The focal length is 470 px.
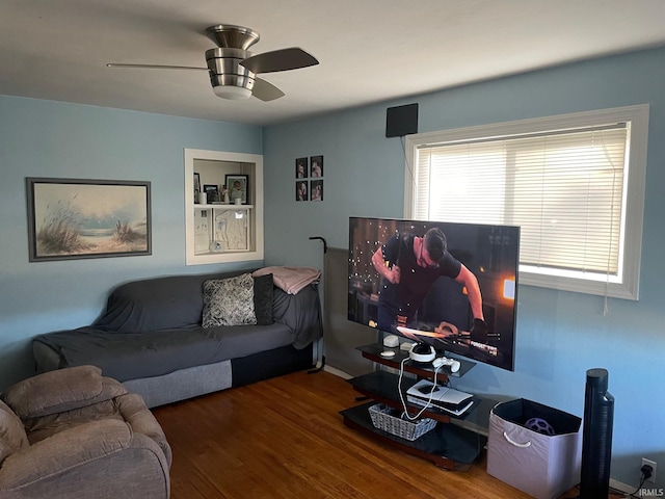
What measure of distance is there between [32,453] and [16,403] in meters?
0.86

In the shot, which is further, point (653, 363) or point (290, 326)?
point (290, 326)

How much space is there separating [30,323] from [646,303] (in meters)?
4.19

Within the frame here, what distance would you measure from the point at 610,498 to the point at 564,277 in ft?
3.84

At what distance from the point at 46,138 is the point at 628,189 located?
4014 millimetres

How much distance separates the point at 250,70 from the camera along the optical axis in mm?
2137

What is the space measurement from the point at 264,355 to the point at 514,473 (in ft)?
7.08

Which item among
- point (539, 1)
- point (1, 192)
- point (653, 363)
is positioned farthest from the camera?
point (1, 192)

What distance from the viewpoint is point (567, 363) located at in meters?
2.70

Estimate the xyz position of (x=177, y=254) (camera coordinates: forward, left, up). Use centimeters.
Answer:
(447, 147, -4)

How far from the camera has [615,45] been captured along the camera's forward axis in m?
2.28

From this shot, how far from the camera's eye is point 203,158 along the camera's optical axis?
4.59 m

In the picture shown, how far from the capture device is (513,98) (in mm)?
2867

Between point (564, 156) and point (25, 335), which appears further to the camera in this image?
point (25, 335)

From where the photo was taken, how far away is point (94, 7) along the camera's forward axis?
1.90 m

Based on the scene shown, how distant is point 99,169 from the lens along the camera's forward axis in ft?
13.1

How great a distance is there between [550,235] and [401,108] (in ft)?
4.65

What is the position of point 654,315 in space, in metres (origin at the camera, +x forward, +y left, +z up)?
(2.38, -1.61, -0.33)

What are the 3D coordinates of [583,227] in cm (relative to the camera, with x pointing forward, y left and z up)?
(265, -140, 12)

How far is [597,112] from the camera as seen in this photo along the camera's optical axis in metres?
2.51

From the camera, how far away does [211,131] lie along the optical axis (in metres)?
4.60

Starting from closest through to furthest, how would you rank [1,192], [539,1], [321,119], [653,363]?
[539,1]
[653,363]
[1,192]
[321,119]

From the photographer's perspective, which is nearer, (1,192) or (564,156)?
(564,156)
